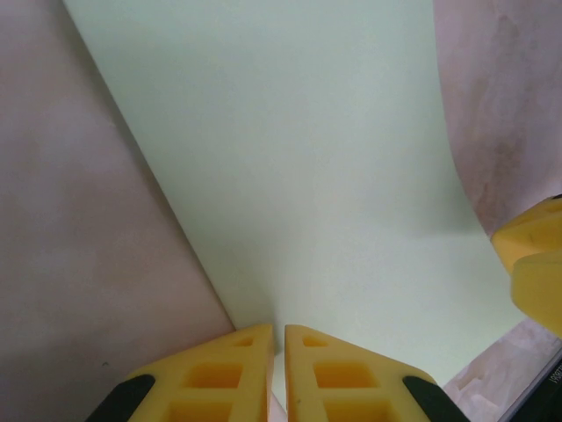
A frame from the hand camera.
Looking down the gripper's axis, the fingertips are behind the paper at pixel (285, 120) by 0.014 meters.
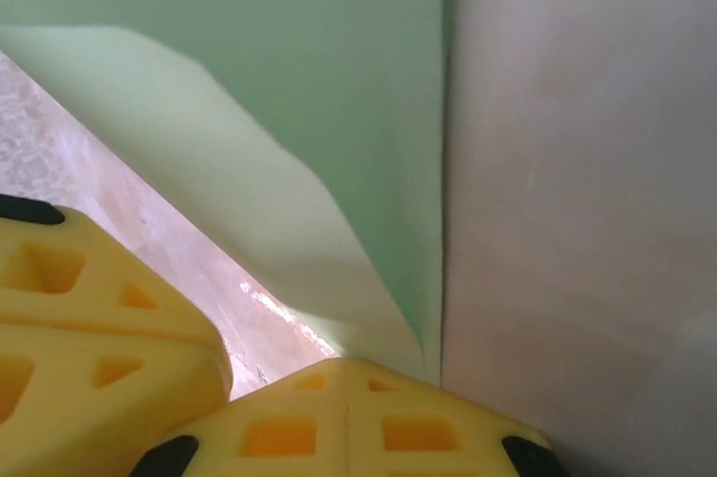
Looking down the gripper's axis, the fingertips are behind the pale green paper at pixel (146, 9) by 0.026 meters.
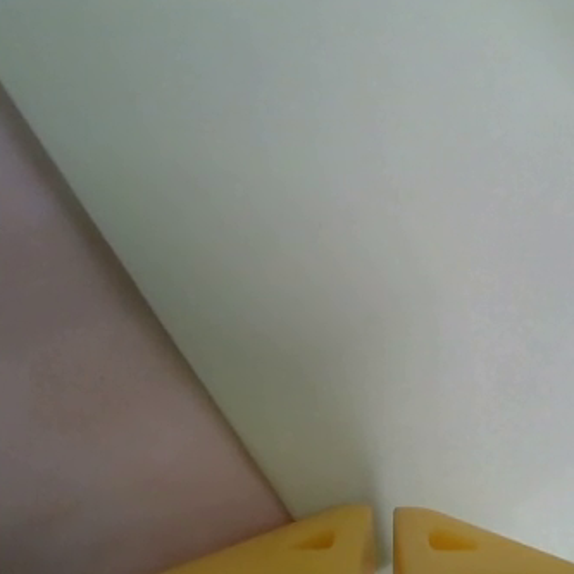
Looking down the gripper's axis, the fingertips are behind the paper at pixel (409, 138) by 0.015 meters.
